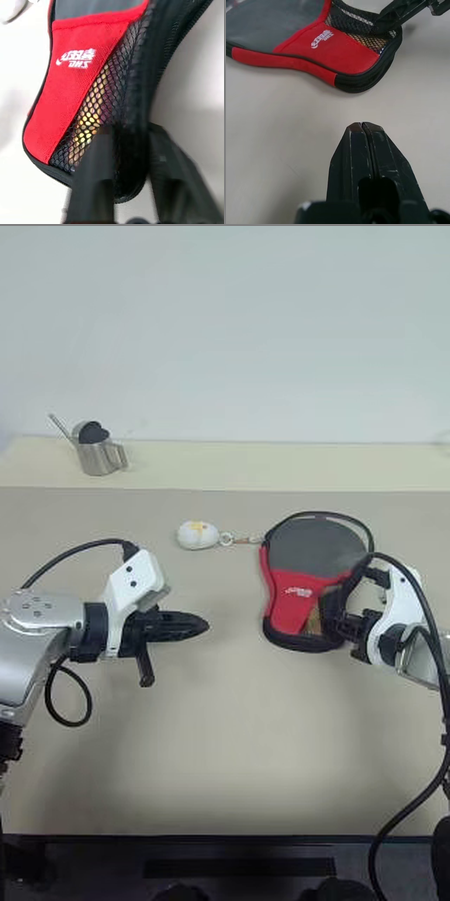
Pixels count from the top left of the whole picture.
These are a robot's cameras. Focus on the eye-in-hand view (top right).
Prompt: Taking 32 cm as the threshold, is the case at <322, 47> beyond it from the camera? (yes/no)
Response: No.

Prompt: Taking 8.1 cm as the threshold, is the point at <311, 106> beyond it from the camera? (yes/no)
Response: Yes.

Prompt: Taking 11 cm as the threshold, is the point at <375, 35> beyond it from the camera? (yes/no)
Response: Yes.

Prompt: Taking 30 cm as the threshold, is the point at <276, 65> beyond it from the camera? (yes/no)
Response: No.

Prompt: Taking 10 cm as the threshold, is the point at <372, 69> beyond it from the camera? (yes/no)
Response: Yes.

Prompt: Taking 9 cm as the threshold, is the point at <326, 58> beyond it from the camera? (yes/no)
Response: Yes.

